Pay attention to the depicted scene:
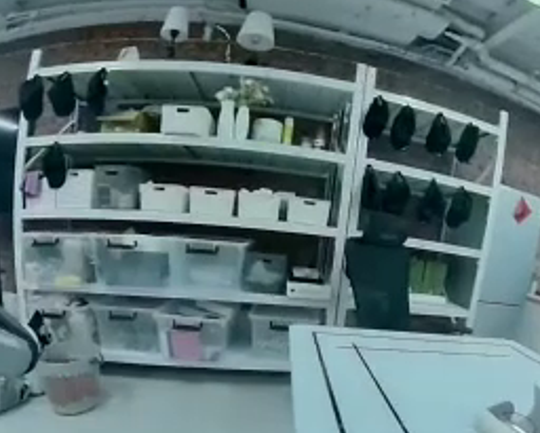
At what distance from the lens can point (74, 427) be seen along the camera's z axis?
1.304m

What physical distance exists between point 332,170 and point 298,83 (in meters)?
0.652

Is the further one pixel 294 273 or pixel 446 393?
pixel 294 273

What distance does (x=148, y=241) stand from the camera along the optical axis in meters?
1.759

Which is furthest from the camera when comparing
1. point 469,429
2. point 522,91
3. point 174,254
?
point 522,91

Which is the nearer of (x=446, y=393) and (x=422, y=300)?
(x=446, y=393)

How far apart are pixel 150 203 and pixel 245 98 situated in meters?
0.791

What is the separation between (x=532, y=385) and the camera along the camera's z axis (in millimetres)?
374

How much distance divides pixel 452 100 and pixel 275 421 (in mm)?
2882

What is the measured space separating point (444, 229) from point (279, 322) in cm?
157.5

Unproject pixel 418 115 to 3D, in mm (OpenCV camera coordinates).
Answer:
(916, -699, 1978)

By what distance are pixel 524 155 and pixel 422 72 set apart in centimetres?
124.3

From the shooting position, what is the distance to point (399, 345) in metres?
0.566

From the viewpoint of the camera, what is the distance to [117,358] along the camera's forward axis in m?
1.806

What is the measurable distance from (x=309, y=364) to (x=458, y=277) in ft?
6.684

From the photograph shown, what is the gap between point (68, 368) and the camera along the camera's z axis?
141.5 cm

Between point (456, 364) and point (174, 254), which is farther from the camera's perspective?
point (174, 254)

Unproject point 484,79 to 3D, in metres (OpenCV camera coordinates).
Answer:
(1.679, -1.268, 2.354)

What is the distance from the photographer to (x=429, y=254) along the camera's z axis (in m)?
2.191

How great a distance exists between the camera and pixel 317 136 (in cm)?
214.2

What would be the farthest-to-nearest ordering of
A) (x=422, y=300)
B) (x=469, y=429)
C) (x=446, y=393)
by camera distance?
1. (x=422, y=300)
2. (x=446, y=393)
3. (x=469, y=429)

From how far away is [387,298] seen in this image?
4.810 ft

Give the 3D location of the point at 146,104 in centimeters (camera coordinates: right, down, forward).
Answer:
(-89.5, -83.3, 241.3)
